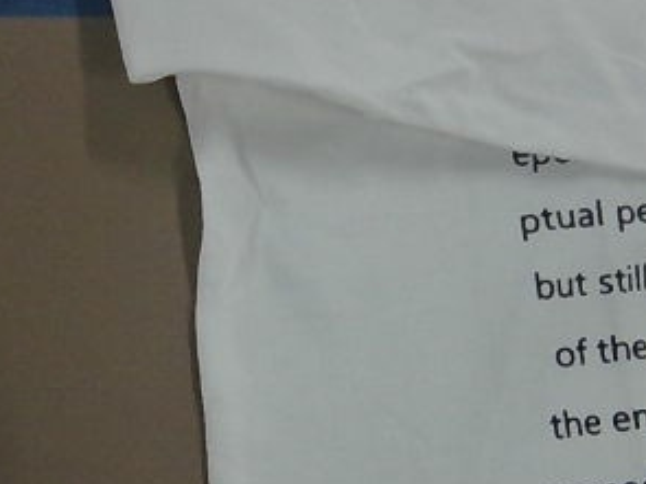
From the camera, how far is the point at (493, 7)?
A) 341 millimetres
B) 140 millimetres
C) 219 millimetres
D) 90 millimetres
A
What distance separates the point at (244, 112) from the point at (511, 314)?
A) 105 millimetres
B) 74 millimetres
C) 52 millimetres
A
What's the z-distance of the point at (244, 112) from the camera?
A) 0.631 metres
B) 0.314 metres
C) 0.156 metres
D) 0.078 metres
B
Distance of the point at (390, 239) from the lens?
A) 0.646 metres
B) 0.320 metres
B
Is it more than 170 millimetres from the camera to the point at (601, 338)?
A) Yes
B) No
A
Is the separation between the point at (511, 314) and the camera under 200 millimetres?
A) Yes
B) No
B
